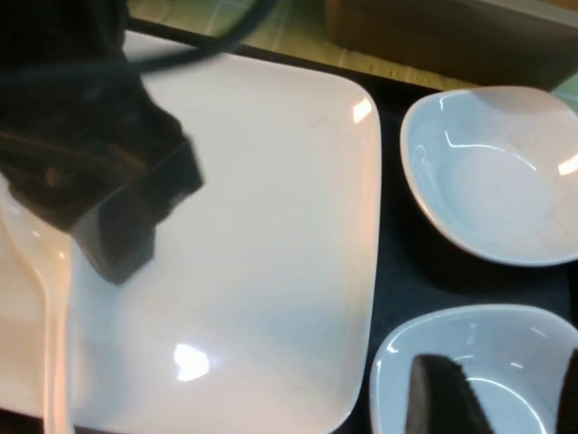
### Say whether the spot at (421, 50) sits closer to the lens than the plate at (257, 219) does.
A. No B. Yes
A

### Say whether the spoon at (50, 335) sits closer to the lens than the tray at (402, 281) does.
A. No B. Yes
B

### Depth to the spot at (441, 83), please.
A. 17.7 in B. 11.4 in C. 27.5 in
A

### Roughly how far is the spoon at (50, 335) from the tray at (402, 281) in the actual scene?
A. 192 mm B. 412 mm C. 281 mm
A

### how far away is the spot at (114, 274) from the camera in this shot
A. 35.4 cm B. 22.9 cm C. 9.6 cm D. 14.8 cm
B

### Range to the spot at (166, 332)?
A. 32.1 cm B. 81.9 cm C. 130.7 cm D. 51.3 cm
A

